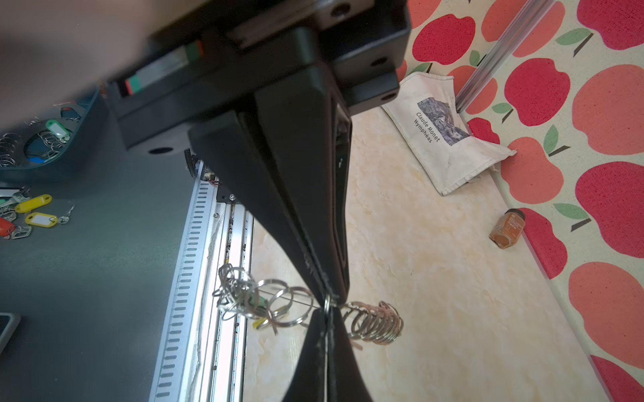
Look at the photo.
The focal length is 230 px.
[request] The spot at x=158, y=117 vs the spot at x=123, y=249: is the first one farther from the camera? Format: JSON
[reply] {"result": false}
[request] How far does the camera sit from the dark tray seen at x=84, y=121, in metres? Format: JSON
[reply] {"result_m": 0.464}
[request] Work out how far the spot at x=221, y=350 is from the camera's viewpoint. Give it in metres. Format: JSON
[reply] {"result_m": 0.378}
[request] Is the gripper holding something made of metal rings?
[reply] Yes, the gripper is holding a bunch of linked metal rings.
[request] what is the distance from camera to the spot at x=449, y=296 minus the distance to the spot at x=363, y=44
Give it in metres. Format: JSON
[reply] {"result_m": 0.422}
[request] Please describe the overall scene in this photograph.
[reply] A black gripper holds a cluster of silver metal rings above a pale work surface. A white printed pouch and a small brown object lie near a backdrop with a printed design on the right. On the left, a dark surface holds a container of small metal items and several colourful tags, beside a metal rail.
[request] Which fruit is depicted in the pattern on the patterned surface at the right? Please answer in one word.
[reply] Apples
